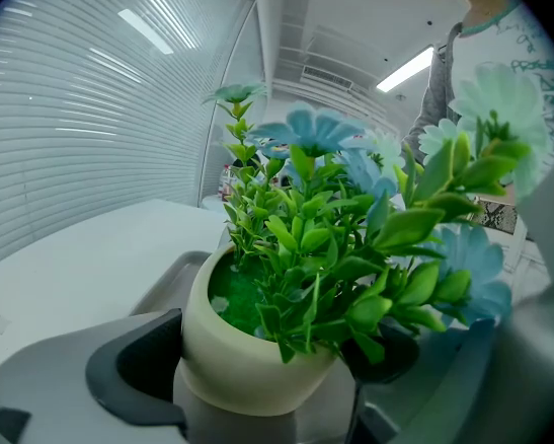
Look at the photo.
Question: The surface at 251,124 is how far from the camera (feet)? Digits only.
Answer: 6.5

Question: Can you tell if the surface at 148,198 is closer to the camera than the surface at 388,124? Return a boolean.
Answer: true

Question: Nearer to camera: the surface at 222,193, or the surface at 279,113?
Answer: surface at 222,193

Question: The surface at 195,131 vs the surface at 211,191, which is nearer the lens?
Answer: surface at 195,131

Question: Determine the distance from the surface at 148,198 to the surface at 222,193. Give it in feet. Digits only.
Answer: 1.6

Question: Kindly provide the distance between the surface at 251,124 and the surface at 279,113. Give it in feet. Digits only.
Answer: 4.3

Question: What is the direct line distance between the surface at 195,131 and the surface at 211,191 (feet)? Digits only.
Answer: 1.8

